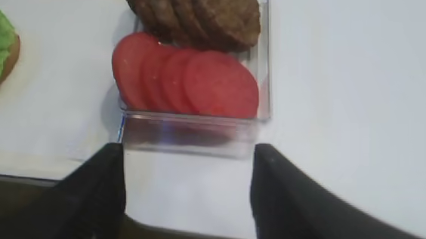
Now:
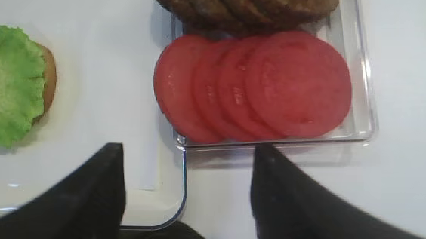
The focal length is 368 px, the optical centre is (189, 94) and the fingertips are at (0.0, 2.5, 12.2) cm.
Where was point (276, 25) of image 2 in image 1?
[211, 42]
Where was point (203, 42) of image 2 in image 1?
[155, 43]
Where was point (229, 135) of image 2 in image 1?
[164, 110]
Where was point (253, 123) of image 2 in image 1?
[184, 106]
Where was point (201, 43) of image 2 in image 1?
[154, 43]
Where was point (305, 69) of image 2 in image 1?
[227, 80]
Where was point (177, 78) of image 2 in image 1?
[132, 59]
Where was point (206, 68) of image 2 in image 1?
[155, 60]
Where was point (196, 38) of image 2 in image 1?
[151, 38]
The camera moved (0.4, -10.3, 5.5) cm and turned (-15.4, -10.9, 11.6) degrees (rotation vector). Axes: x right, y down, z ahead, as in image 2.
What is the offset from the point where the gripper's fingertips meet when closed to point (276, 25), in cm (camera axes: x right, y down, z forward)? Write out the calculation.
Same point in image 1: (211, 42)
Lens distortion: small
With the camera's turn undone = (211, 42) rotated by (15.4, 10.9, -11.6) degrees = (265, -80)
Shift in y = -80 − 25 = -105 px
Pixels from centre = -80 − 94 = -174 px
Depth = (focal length × move down − pixels from centre × move ahead) ÷ shift = (368 × (-10.3) − (-174) × 5.5) ÷ (-105) = (-3790.4 − (-957)) ÷ (-105) = -2833.4 ÷ (-105) = 27.0 cm
Right of the camera = (x − centre x) × depth ÷ focal length = (276 − 189) × 27.0 ÷ 368 = 6.4 cm
Down from the camera = (y − centre y) × depth ÷ focal length = (25 − 94) × 27.0 ÷ 368 = -5.1 cm
From the fingertips = (right, down, depth) − fingertips = (6.4, -5.1, 27.0) − (0.0, 2.5, 12.2) = (6.4, -7.6, 14.8) cm
Is that point where the fingertips would close? no
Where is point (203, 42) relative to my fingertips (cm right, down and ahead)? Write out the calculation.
Same point in image 1: (155, 43)
Lens distortion: small
With the camera's turn undone = (155, 43) rotated by (15.4, 10.9, -11.6) degrees = (204, -62)
Shift in y = -62 − 42 = -104 px
Pixels from centre = -62 − 94 = -156 px
Depth = (focal length × move down − pixels from centre × move ahead) ÷ shift = (368 × (-10.3) − (-156) × 5.5) ÷ (-104) = (-3790.4 − (-858)) ÷ (-104) = -2932.4 ÷ (-104) = 28.2 cm
Right of the camera = (x − centre x) × depth ÷ focal length = (203 − 189) × 28.2 ÷ 368 = 1.1 cm
Down from the camera = (y − centre y) × depth ÷ focal length = (42 − 94) × 28.2 ÷ 368 = -4.0 cm
From the fingertips = (right, down, depth) − fingertips = (1.1, -4.0, 28.2) − (0.0, 2.5, 12.2) = (1.1, -6.5, 16.0) cm
Is that point where the fingertips would close? no
